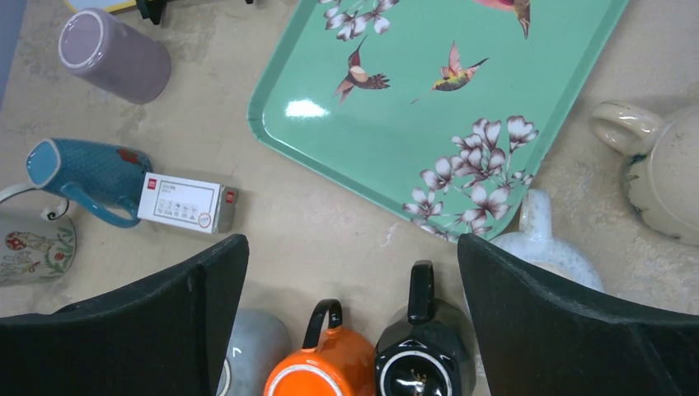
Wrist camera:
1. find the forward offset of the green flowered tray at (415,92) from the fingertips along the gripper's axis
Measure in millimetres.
236 mm
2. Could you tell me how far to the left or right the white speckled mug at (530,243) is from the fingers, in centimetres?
right: 12.5 cm
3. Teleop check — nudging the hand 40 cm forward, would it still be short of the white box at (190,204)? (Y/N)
N
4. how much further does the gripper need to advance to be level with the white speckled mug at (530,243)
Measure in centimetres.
5.4 cm
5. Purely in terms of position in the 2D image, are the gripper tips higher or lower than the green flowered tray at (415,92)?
lower
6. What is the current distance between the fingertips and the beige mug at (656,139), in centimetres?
23.8 cm
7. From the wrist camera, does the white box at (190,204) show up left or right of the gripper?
left
